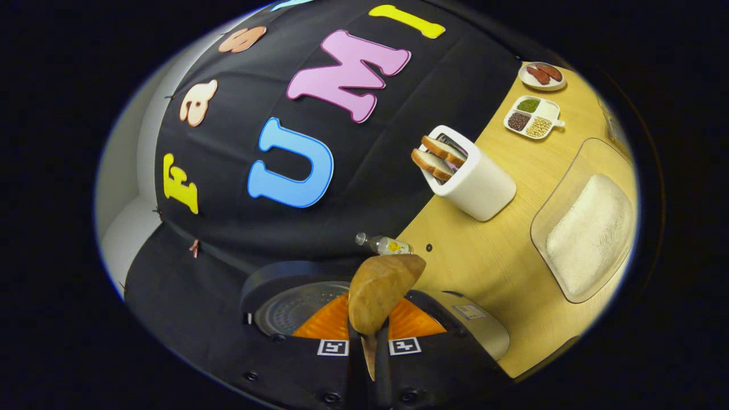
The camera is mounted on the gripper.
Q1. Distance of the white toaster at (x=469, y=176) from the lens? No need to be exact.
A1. 266 mm

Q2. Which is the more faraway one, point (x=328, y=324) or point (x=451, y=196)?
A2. point (x=451, y=196)

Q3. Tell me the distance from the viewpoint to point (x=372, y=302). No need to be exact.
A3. 85 mm

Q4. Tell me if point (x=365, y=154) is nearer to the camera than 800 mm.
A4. yes

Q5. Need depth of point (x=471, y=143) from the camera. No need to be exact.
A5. 274 mm

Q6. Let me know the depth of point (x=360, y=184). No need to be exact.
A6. 606 mm

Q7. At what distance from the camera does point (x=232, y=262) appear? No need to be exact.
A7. 585 mm

